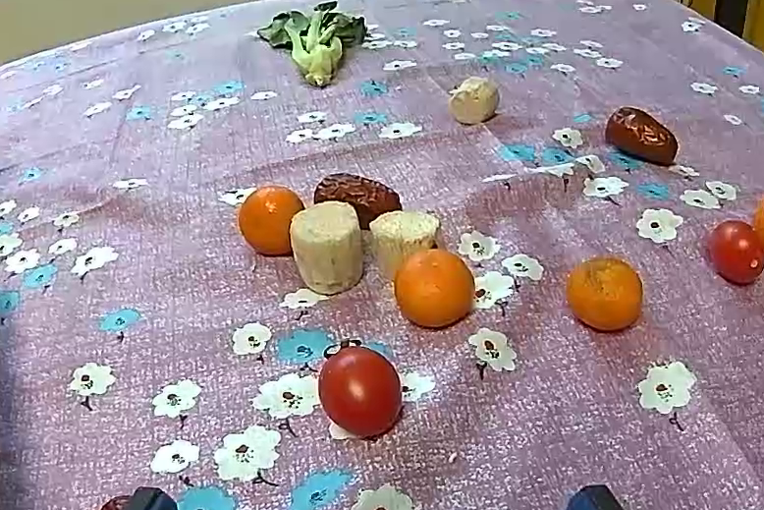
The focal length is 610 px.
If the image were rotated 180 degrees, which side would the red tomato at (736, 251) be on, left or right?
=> left
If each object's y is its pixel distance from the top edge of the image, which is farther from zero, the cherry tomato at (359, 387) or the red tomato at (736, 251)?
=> the cherry tomato
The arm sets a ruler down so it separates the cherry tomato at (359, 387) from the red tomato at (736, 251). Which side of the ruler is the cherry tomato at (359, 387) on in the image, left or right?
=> left
